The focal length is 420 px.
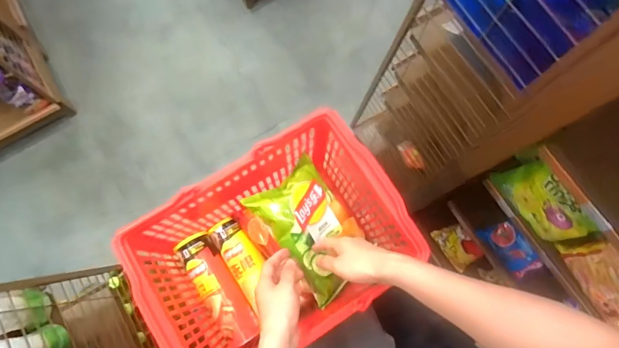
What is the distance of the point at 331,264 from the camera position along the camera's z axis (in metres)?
0.599

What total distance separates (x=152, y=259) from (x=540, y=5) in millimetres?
671

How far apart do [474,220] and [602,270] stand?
383 mm

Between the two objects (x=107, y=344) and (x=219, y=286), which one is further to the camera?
(x=107, y=344)

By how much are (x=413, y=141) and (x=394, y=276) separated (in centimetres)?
58.2

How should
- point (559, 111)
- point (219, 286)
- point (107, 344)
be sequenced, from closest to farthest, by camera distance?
point (559, 111), point (219, 286), point (107, 344)

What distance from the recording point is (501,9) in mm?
527

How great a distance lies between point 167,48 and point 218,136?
453mm

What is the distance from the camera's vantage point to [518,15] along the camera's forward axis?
19.94 inches

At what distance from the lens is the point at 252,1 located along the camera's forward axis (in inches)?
70.15

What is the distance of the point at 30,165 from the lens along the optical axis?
1632 mm

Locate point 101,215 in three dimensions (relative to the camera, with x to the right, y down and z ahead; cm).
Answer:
(-77.0, 15.4, 157.6)

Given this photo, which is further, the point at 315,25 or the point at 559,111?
the point at 315,25

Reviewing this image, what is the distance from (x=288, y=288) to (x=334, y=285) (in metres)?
0.161

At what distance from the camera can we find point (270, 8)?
1.880 metres

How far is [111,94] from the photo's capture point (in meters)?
1.715

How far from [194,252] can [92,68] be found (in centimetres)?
131.2

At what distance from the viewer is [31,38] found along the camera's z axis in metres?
1.713

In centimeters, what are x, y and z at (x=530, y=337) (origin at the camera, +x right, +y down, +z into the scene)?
(21.3, 15.9, 41.1)

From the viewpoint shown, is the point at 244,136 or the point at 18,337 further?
the point at 244,136

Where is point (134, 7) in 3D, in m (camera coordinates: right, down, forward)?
(-0.767, -0.732, 1.863)

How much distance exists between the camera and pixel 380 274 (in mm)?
547

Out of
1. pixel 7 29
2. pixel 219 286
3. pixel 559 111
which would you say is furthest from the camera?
pixel 7 29
